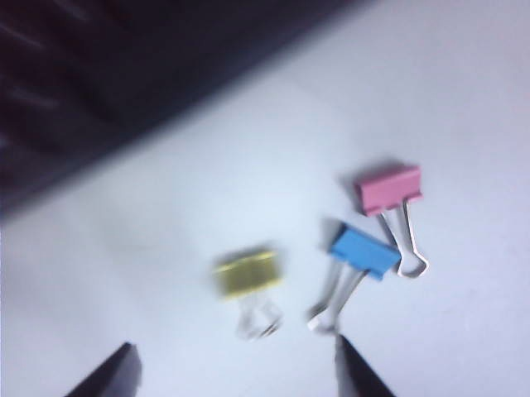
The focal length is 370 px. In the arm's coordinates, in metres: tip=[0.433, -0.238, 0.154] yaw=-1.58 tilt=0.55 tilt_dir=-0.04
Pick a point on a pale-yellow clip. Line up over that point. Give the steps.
Pale-yellow clip: at (247, 274)
Going straight down, the gripper lands at: (247, 294)
Error right in the picture ~ 0.000 m
Error up in the picture ~ 0.009 m
Picture right, in the arm's axes = (cos(yaw), sin(yaw)) = (cos(-1.58), sin(-1.58)) = (-0.009, -1.000)
Picture up, in the arm's axes = (-sin(yaw), cos(yaw)) = (1.000, -0.009)
Move = error right * picture right + error up * picture up = 0.000 * (-0.009, -1.000) + 0.009 * (1.000, -0.009) = (0.009, 0.000) m
New position = tip + move = (0.433, -0.238) + (0.009, 0.000) = (0.442, -0.238) m
Distance to move = sqrt(0.009**2 + 0.000**2) = 0.009 m
Already lined up (within 0.02 m)? 0.009 < 0.02, so yes
